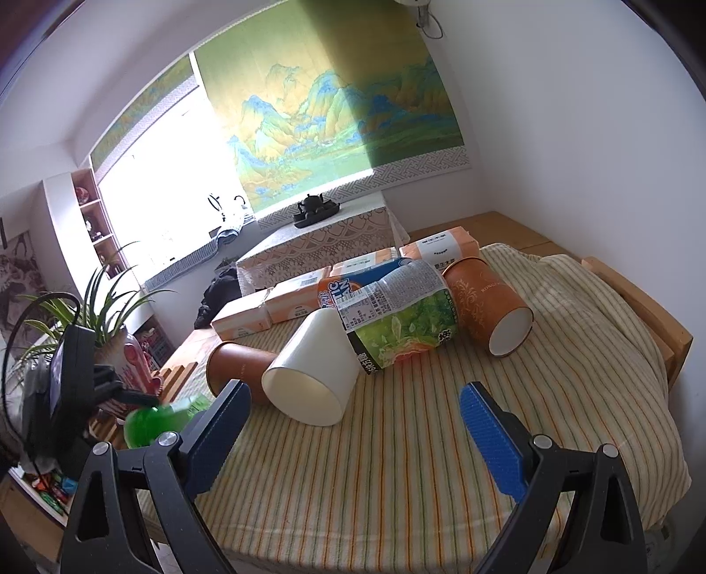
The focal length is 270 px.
(1) Which is horizontally closer to the image's right edge, the brown cup located at 493,313 or the green plastic bottle located at 145,425? Answer in JSON.
Solution: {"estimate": "the brown cup"}
(2) Which side of the brown cup located at 493,313, right or left in the camera view, faces away from the white cup located at 309,381? Answer in JSON.
Solution: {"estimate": "right"}
(3) Which side of the green plastic bottle located at 145,425, right or left in the camera view, faces away from the white cup located at 309,381? Answer in JSON.
Solution: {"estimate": "left"}
